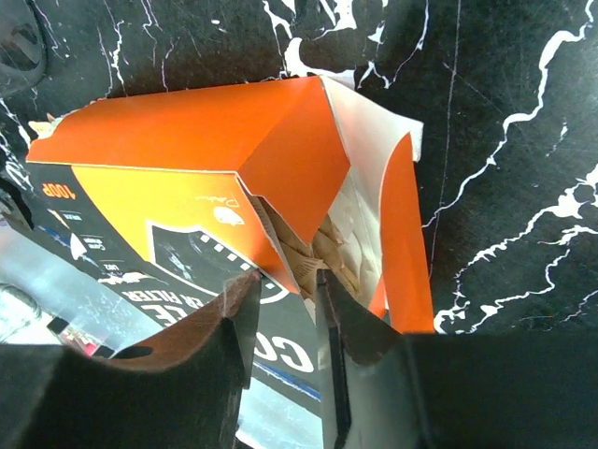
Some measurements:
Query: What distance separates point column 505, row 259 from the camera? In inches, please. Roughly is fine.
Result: Approx. 6 in
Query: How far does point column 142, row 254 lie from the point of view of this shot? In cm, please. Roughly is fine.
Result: Approx. 19 cm
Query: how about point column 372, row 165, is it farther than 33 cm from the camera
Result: No
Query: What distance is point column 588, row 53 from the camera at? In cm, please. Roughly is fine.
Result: Approx. 10 cm
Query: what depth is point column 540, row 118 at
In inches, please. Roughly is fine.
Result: Approx. 5 in
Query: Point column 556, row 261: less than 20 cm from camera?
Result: Yes
